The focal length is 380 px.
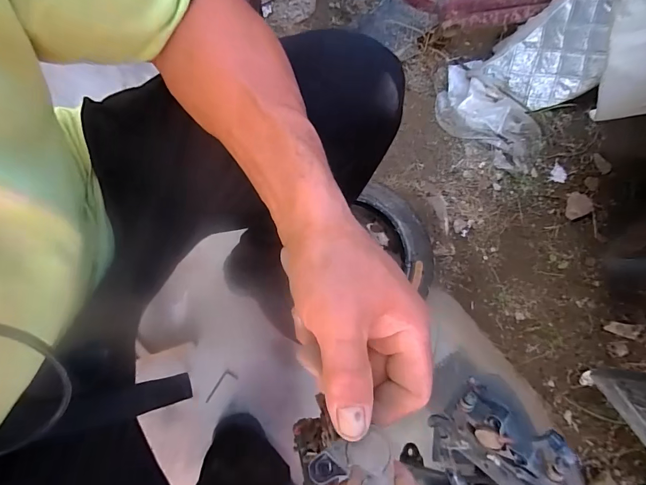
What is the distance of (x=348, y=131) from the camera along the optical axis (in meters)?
0.40

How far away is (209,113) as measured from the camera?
296 mm

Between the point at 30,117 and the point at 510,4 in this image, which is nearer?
the point at 30,117

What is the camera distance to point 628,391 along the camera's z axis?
618 millimetres

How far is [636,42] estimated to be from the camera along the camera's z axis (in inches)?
18.98

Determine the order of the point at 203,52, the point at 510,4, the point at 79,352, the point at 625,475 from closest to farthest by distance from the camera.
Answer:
the point at 203,52
the point at 79,352
the point at 625,475
the point at 510,4

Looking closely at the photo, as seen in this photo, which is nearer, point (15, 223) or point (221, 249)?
point (15, 223)

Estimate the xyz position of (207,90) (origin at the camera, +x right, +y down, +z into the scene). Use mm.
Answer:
(-87, -114, 287)

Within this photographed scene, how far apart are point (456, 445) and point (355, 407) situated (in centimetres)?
23.8

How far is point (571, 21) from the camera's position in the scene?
0.85 meters

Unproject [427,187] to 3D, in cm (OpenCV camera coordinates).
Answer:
(25.0, -13.3, 91.7)

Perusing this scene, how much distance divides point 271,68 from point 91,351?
0.31m

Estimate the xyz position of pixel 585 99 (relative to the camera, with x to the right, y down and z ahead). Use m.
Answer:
(0.622, -0.338, 0.906)

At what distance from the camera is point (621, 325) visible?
0.83 metres

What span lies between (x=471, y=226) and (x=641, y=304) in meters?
0.40

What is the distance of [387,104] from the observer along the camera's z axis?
1.148ft

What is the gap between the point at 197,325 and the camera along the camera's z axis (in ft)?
2.57

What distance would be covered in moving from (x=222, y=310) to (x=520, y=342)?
2.129ft

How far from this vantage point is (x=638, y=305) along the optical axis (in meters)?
0.85

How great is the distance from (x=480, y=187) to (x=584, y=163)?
26.3cm

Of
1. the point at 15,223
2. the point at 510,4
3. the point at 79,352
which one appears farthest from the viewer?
the point at 510,4

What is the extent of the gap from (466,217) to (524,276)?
0.602 ft

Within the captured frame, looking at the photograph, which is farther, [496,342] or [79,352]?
[496,342]
